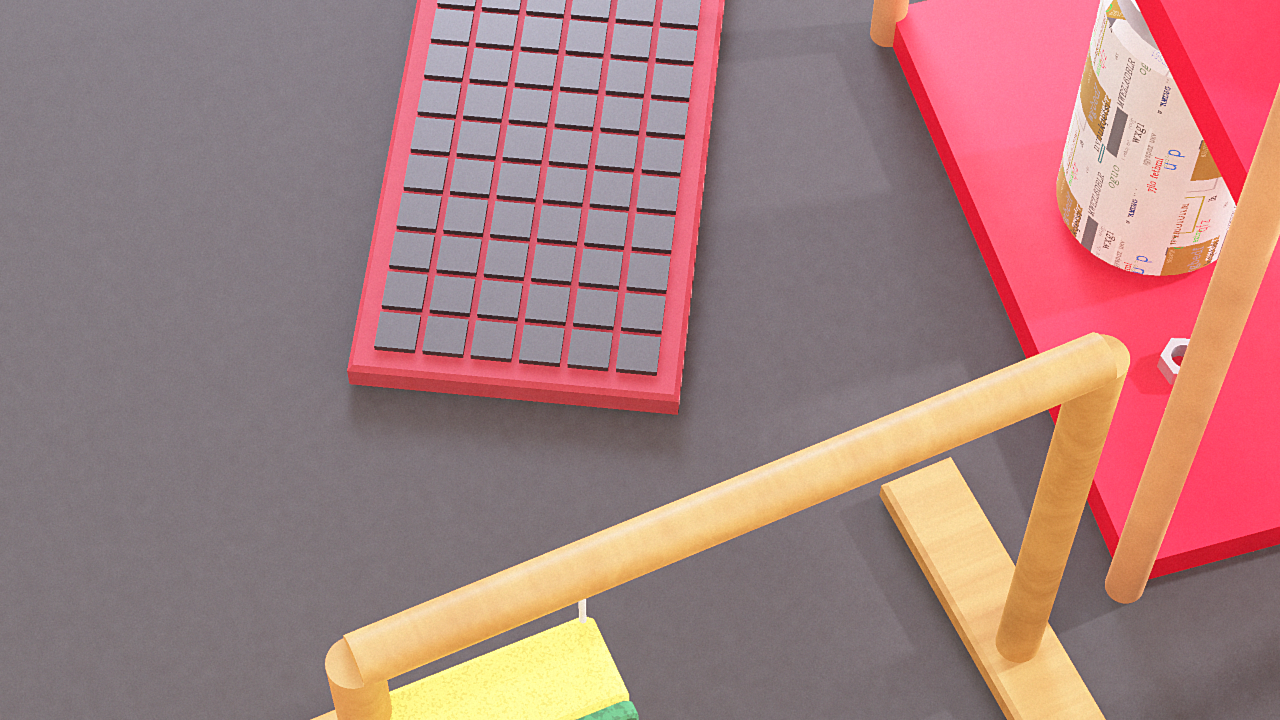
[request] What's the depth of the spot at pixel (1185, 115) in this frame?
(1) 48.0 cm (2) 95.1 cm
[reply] 2
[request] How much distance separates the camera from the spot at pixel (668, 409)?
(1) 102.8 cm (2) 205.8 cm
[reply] 1
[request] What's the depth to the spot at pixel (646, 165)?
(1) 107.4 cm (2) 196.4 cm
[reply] 1
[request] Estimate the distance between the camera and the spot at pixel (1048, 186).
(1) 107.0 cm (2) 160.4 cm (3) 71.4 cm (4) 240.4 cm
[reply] 1
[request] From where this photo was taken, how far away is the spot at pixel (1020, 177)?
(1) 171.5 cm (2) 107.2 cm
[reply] 2
